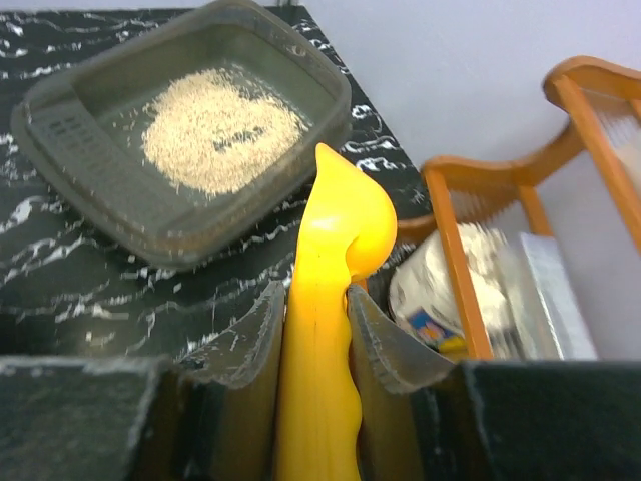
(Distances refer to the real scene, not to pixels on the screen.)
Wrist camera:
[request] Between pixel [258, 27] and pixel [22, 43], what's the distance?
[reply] approx. 309 millimetres
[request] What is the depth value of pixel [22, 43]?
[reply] approx. 511 millimetres
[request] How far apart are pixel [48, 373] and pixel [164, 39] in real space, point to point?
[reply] approx. 567 millimetres
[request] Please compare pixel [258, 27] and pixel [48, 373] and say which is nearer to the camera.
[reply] pixel [48, 373]
